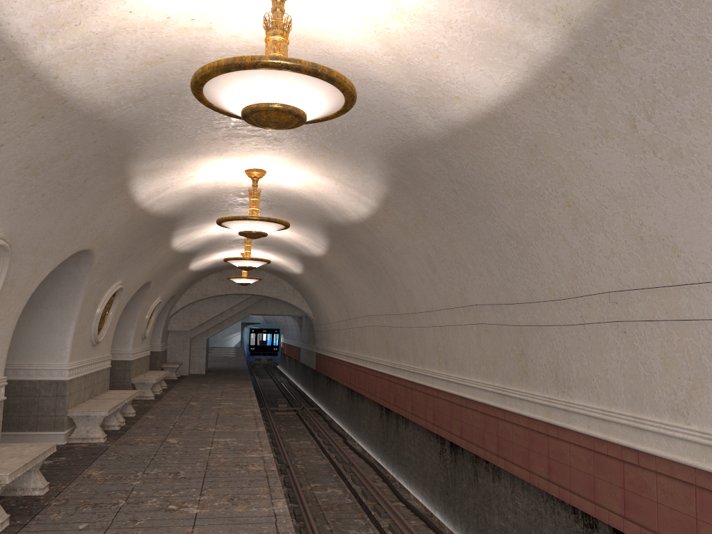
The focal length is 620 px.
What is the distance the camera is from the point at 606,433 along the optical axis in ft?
16.7

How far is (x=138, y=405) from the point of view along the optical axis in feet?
46.7

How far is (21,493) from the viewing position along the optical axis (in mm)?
6586

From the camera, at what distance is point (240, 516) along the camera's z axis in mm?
6006

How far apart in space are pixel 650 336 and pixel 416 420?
252 inches

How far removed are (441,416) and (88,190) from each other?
5725 millimetres

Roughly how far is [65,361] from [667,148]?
353 inches

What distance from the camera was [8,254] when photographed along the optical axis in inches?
227

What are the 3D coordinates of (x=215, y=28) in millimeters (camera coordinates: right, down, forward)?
(-1006, -1714, 4426)

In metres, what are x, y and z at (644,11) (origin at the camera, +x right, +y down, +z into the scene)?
(1.44, -1.27, 3.08)

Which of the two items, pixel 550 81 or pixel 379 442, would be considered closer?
pixel 550 81

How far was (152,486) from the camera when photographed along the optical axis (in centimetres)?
709

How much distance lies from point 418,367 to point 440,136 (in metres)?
5.61

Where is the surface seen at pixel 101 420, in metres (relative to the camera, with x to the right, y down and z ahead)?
(-4.01, 2.42, 9.72)

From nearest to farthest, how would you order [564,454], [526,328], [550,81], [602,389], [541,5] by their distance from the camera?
1. [541,5]
2. [550,81]
3. [602,389]
4. [564,454]
5. [526,328]

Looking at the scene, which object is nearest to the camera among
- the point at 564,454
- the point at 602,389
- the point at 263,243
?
the point at 602,389

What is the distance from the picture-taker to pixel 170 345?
23.5m

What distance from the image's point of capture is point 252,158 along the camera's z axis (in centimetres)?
792

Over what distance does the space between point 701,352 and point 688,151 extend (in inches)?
53.7

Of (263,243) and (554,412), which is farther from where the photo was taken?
(263,243)

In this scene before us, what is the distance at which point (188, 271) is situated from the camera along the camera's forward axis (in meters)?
18.0

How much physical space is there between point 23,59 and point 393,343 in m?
8.98

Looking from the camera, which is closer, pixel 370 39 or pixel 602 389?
pixel 370 39
